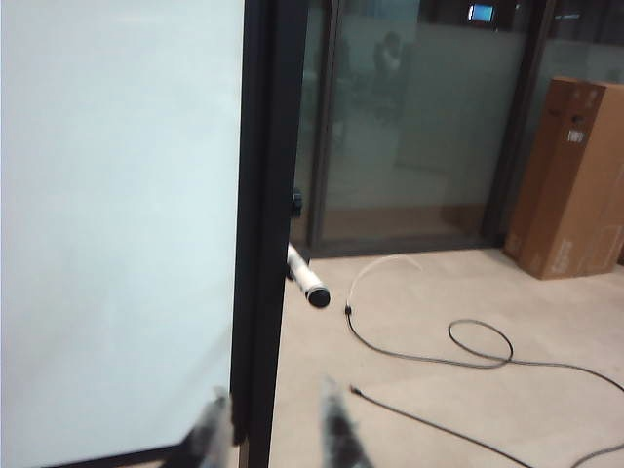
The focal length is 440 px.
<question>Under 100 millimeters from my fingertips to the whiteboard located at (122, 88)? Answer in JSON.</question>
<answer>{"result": false}</answer>
